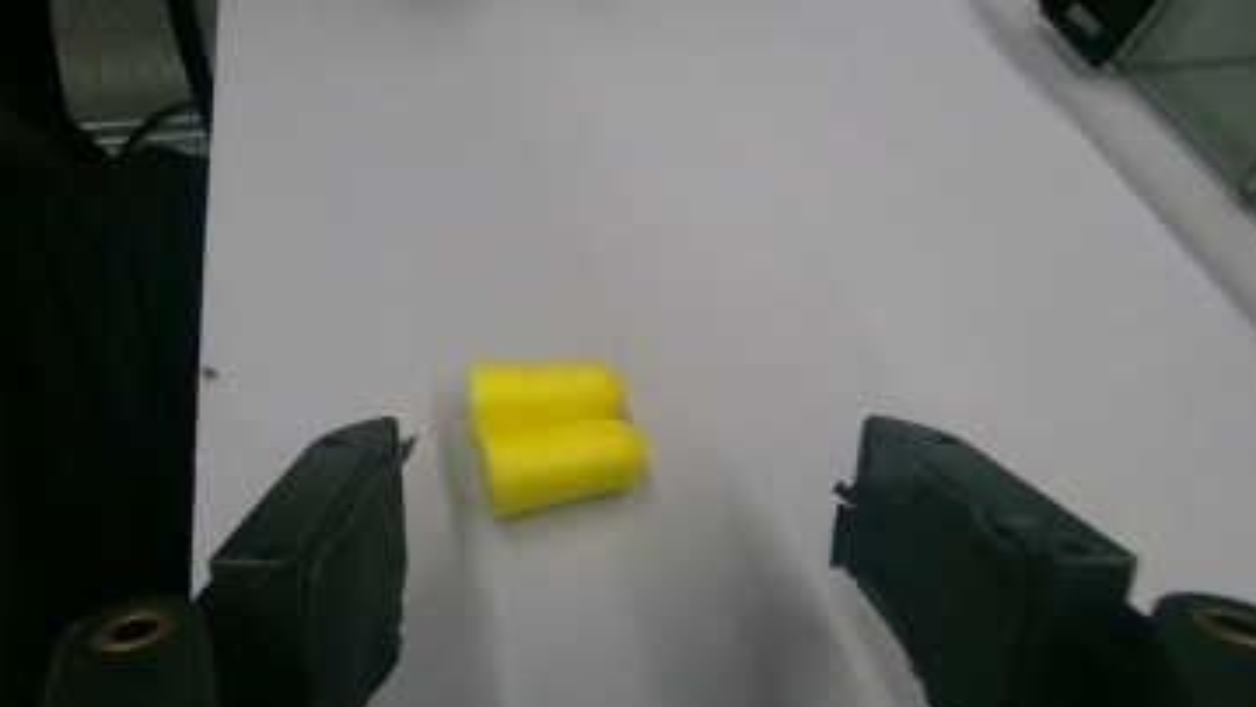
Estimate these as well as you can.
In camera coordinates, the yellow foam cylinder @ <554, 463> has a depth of 0.111 m.
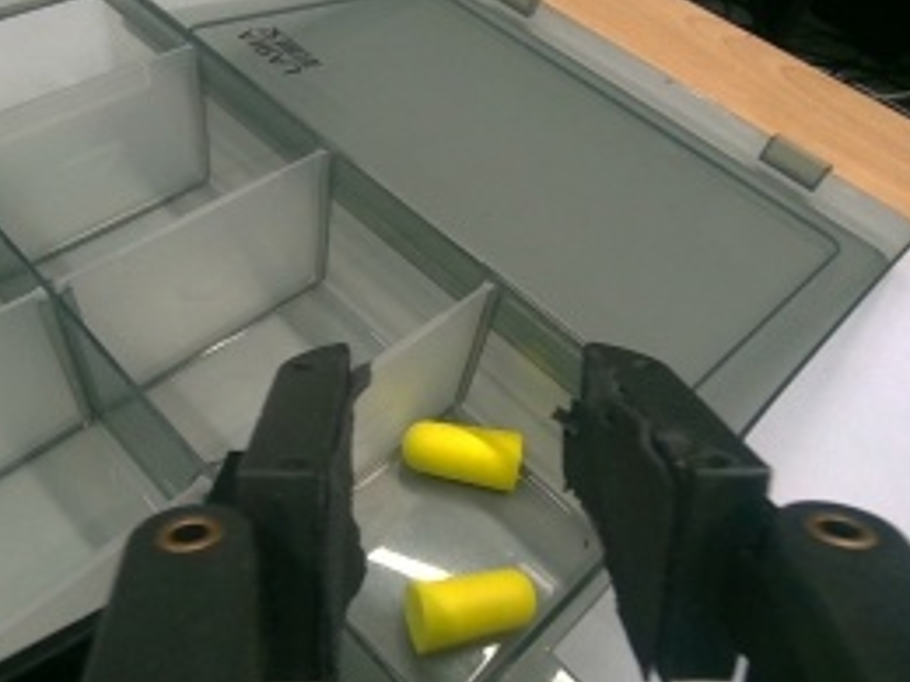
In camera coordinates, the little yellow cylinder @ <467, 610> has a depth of 0.132 m.
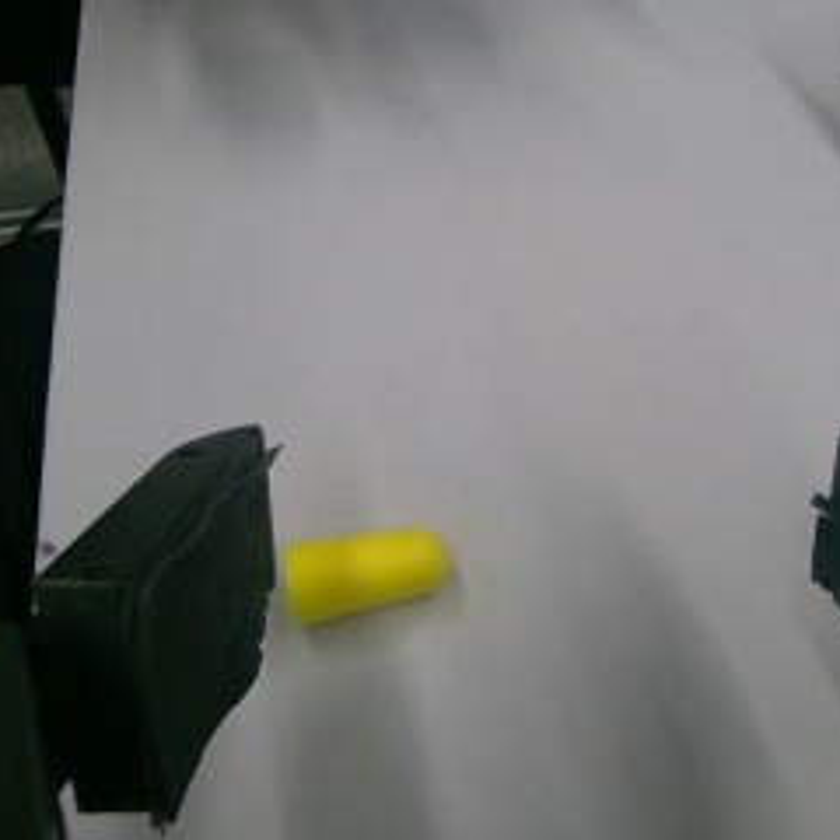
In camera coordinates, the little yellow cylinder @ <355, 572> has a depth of 0.112 m.
